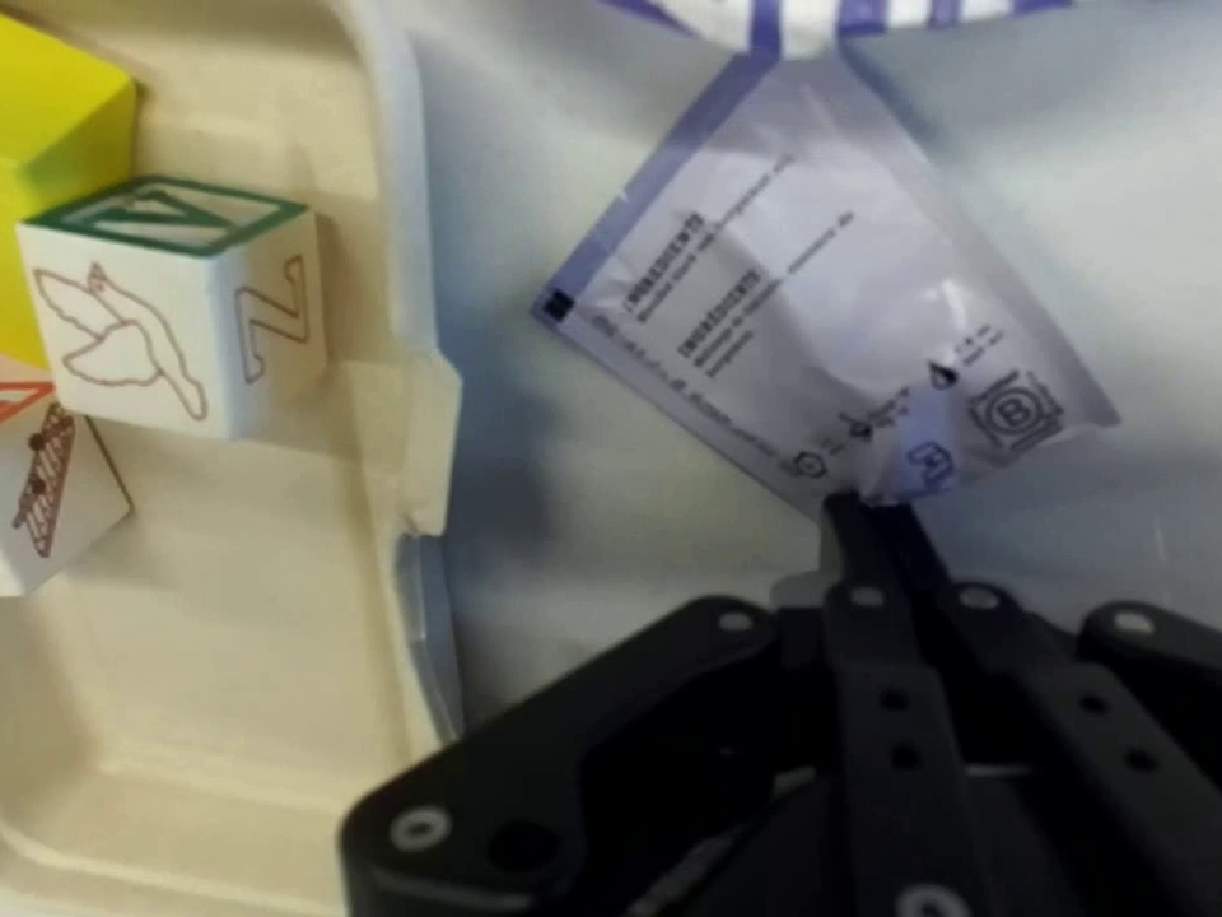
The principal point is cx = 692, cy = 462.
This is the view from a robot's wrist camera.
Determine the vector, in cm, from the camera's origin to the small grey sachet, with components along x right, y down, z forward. (1.9, -2.7, 14.8)
